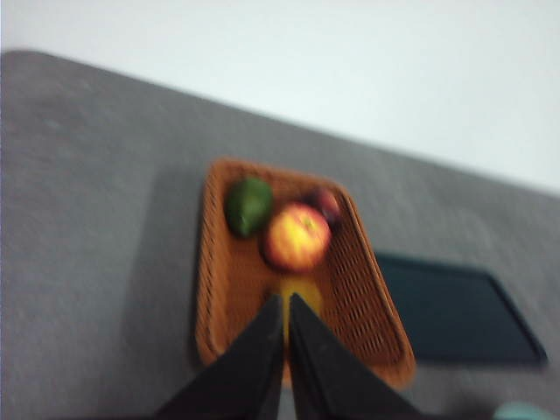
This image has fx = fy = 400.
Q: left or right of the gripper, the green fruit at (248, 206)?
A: Looks like left.
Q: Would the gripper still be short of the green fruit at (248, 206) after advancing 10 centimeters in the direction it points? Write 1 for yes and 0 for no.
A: 1
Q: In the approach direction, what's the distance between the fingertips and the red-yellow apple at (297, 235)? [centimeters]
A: Roughly 27.4 centimeters.
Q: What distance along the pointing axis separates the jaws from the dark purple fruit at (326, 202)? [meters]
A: 0.345 meters forward.
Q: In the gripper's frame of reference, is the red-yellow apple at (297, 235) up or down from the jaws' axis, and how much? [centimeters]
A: Move the gripper 9.9 centimeters down.
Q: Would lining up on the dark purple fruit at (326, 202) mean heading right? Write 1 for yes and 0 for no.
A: 1
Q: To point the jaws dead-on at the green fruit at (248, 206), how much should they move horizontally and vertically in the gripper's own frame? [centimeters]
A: Move 4.4 centimeters left and 8.0 centimeters down.
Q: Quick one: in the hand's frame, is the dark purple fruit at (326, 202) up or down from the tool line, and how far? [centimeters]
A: Go 8.7 centimeters down.
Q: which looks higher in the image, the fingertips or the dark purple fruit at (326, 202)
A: The dark purple fruit at (326, 202) is higher in the image.
